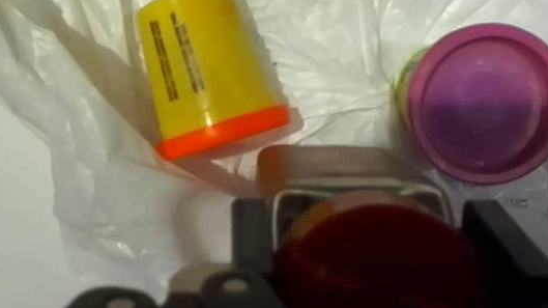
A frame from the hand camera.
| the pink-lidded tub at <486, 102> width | 5.1 cm. |
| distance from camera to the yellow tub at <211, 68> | 26.2 cm. |
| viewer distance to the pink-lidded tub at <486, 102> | 24.1 cm. |
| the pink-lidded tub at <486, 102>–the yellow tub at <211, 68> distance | 9.1 cm. |
